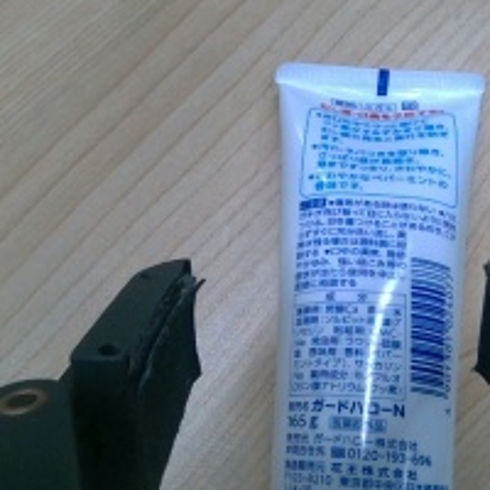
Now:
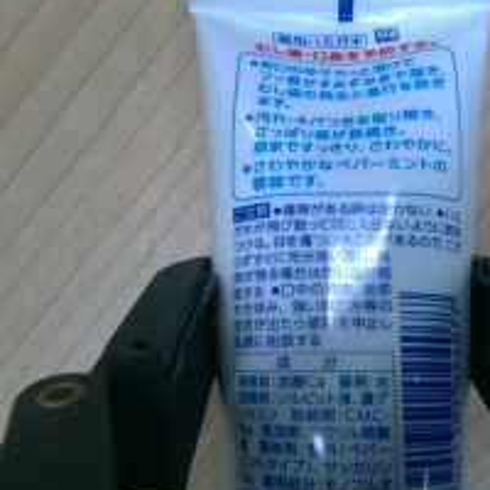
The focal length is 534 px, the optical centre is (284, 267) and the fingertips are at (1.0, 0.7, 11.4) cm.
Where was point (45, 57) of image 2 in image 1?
[169, 106]
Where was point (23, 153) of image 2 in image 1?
[145, 167]
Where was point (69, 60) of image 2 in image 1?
[186, 108]
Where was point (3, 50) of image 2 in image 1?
[141, 99]
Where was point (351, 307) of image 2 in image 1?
[378, 264]
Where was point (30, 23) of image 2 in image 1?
[162, 83]
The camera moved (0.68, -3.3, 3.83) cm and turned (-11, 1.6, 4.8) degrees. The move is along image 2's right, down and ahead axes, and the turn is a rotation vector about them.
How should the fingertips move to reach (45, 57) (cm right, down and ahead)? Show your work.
Same point in image 1: (169, 106)
Lens distortion: small
Corrected for the turn = (169, 106) rotated by (11, -1.6, -4.8) degrees = (125, -4)
Shift in x = 125 - 45 = 80 px
Pixels from centre = 125 - 284 = -159 px
Depth = (focal length * move right - pixels from centre * move ahead) / shift = (534 * 0.68 - (-159) * 3.83) / 80 = (363.12 - (-608.97)) / 80 = 972.09 / 80 = 12.2 cm
Right of the camera = (x - centre x) * depth / focal length = (45 - 284) * 12.2 / 534 = -5.5 cm
Down from the camera = (y - centre y) * depth / focal length = (57 - 267) * 12.2 / 534 = -4.8 cm
From the fingertips = (right, down, depth) - fingertips = (-5.5, -4.8, 12.2) - (1.0, 0.7, 11.4) = (-6.5, -5.5, 0.8) cm
Is that point where the fingertips would close? no
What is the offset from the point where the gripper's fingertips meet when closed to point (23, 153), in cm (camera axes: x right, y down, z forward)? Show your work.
Same point in image 1: (145, 167)
Lens distortion: small
Corrected for the turn = (145, 167) rotated by (11, -1.6, -4.8) degrees = (108, 68)
Shift in x = 108 - 23 = 85 px
Pixels from centre = 108 - 284 = -176 px
Depth = (focal length * move right - pixels from centre * move ahead) / shift = (534 * 0.68 - (-176) * 3.83) / 85 = (363.12 - (-674.08)) / 85 = 1037.2 / 85 = 12.2 cm
Right of the camera = (x - centre x) * depth / focal length = (23 - 284) * 12.2 / 534 = -6.0 cm
Down from the camera = (y - centre y) * depth / focal length = (153 - 267) * 12.2 / 534 = -2.6 cm
From the fingertips = (right, down, depth) - fingertips = (-6.0, -2.6, 12.2) - (1.0, 0.7, 11.4) = (-7.0, -3.3, 0.8) cm
Is that point where the fingertips would close? no
